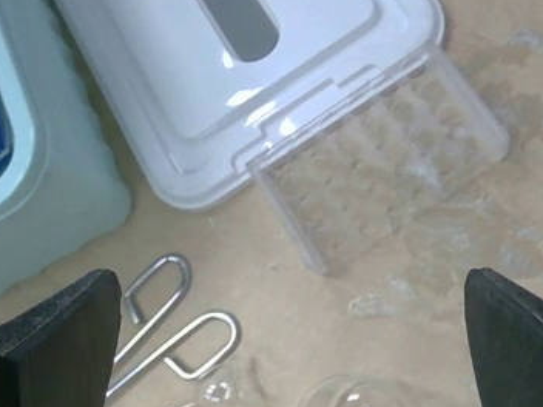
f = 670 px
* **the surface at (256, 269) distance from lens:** 421 mm
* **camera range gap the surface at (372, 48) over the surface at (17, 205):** 101 mm
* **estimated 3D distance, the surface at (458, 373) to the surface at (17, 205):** 249 mm
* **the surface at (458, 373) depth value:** 372 mm
